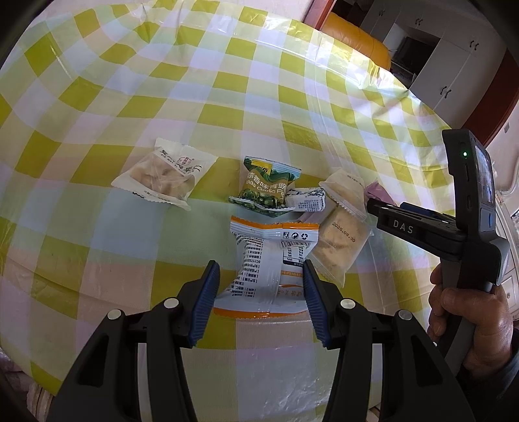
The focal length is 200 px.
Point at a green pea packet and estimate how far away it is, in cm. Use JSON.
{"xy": [264, 186], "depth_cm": 15.7}
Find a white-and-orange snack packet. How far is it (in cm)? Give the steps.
Position in the image: (269, 260)
Edge pixels: (258, 318), (271, 224)
Size in pixels = √((271 − 258)² + (318 − 224)²) = 95 px
Physical size ≈ 5.9 cm
Depth = focal length × physical size ÷ size in pixels = 200 × 5.9 ÷ 95 = 12.4 cm
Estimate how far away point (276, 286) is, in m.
0.11
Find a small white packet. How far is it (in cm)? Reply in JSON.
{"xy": [306, 200], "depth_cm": 16.0}
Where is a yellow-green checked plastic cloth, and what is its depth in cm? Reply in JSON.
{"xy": [227, 97], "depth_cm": 25.9}
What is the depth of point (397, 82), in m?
0.37
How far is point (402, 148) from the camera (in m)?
0.34
